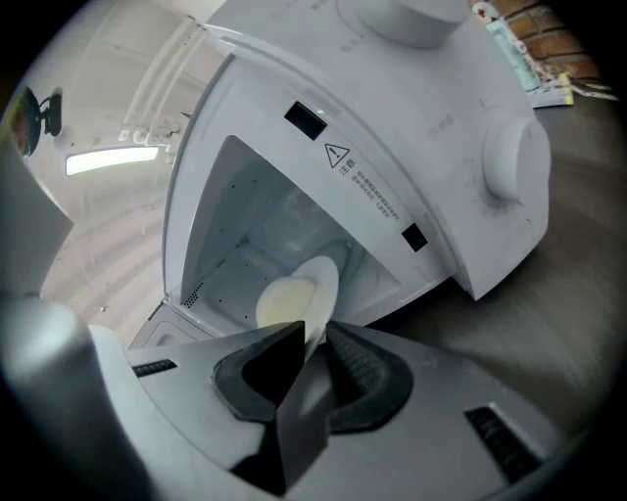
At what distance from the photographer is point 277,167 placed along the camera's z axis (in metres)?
0.081

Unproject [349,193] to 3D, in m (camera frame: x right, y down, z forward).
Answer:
(0.020, -0.033, 0.085)

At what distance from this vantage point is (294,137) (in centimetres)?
7.1

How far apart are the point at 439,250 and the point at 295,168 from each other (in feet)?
0.399

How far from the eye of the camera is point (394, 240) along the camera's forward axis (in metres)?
0.098

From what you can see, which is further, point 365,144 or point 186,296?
point 186,296

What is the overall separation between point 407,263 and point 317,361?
194 mm

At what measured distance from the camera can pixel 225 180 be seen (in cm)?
10.8

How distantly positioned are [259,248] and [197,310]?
24.7cm

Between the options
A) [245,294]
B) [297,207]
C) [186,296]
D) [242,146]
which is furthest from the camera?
[297,207]

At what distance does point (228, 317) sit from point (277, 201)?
28.8 centimetres

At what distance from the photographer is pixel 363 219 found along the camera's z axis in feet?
0.304

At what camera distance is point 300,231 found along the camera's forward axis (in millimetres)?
414

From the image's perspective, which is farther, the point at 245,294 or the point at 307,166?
the point at 245,294

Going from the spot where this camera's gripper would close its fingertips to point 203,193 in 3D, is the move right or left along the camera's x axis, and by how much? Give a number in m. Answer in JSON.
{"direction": "left", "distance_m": 0.080}

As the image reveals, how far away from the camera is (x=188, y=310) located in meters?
0.200

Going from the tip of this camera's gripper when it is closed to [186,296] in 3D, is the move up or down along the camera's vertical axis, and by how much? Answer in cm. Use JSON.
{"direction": "down", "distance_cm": 3.1}

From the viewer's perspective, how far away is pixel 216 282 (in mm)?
271

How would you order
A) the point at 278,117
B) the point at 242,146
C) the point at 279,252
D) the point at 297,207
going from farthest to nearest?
the point at 279,252 > the point at 297,207 > the point at 242,146 > the point at 278,117

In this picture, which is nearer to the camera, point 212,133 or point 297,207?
point 212,133

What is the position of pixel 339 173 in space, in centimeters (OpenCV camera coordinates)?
(1.4, -4.3, 7.9)

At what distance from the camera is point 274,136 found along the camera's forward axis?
0.233 feet

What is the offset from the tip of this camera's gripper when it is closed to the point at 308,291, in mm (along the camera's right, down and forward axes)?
(0, -12, 31)

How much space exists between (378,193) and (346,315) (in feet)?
0.441

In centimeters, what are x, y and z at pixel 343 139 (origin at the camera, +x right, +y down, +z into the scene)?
(1.5, -5.9, 6.9)

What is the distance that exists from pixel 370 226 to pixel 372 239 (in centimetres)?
1.0

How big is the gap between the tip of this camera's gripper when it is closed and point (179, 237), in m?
0.144
